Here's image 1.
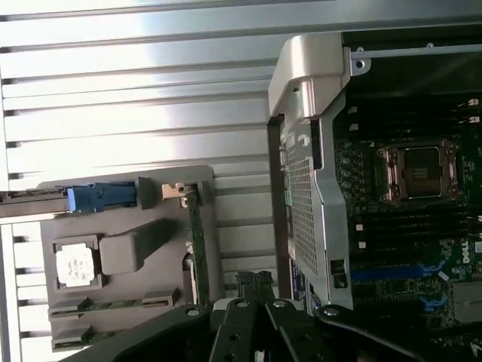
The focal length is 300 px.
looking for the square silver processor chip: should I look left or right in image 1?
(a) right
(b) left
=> b
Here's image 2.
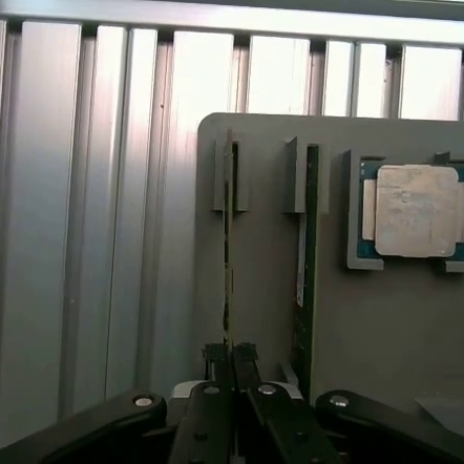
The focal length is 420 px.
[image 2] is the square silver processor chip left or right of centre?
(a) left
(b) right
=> b
